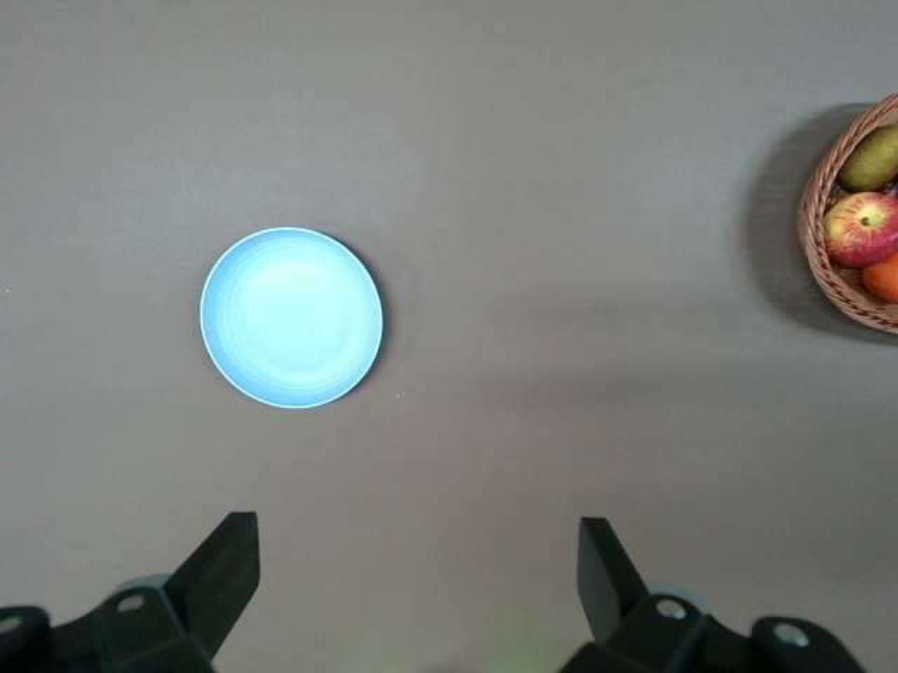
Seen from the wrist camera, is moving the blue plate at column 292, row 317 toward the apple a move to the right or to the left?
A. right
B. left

A

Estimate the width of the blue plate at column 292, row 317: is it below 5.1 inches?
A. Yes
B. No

B

